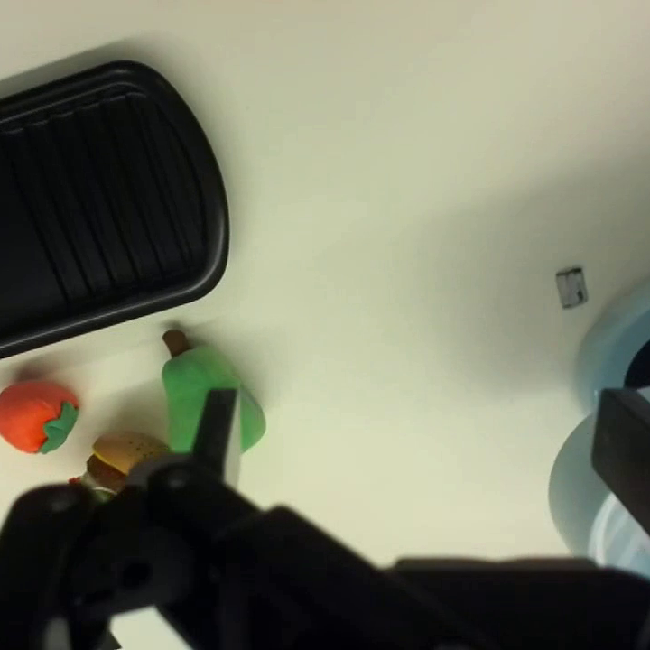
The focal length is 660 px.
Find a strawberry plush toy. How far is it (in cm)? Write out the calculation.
Position in the image: (31, 415)
Endpoints: (18, 449), (49, 381)
Span in pixels = sqrt((49 - 18)**2 + (449 - 381)**2) = 75 px
Physical span ~ 4.9 cm
Distance = focal length * physical span / span in pixels = 660 * 4.9 / 75 = 43.1 cm
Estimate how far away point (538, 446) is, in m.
0.50
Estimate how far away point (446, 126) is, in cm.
42.5
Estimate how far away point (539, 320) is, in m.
0.47
